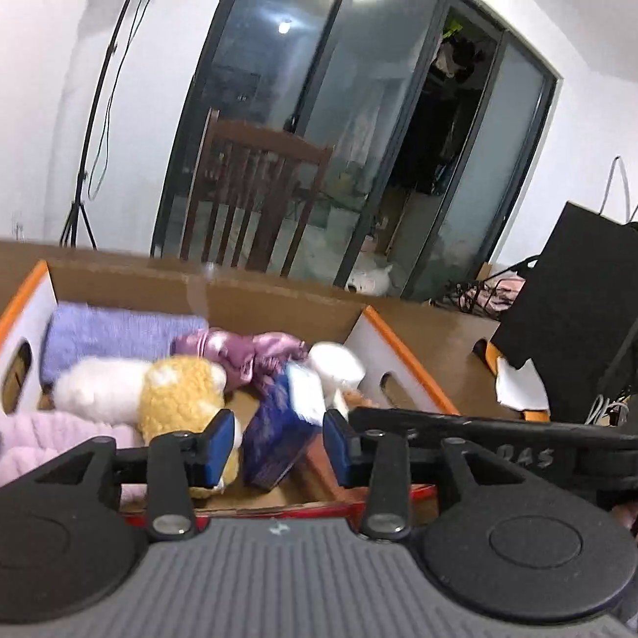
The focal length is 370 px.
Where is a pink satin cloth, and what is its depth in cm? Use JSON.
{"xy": [251, 359], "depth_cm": 30.3}
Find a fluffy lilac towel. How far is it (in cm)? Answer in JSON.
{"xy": [81, 331], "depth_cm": 25.3}
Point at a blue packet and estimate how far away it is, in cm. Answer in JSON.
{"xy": [280, 448], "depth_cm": 19.5}
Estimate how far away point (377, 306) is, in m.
0.601
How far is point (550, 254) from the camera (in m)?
0.521
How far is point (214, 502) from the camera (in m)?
0.209
